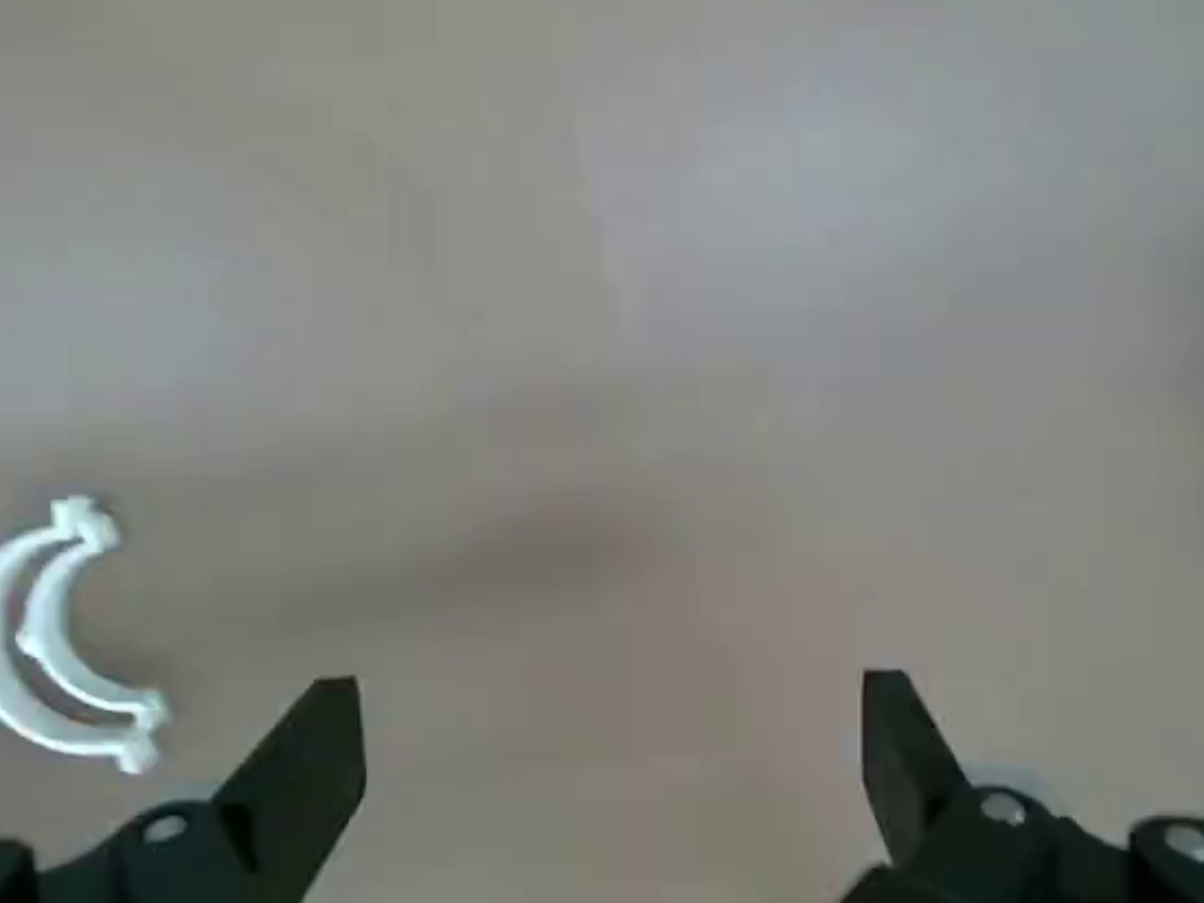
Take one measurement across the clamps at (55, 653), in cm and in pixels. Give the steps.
Actual size ≈ 16.3 cm
Edges: (23, 534), (84, 756)
Apparent size = √((84 - 23)² + (756 - 534)²) = 230 px
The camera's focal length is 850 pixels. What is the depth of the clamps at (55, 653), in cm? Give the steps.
Distance = focal length × actual size / apparent size = 850 × 16.3 / 230 = 60.2 cm
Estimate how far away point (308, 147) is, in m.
0.567
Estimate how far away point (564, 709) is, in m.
0.603
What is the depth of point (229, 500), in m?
0.591
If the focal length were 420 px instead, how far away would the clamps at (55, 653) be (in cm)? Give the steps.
Distance = focal length × actual size / apparent size = 420 × 16.3 / 230 = 29.8 cm
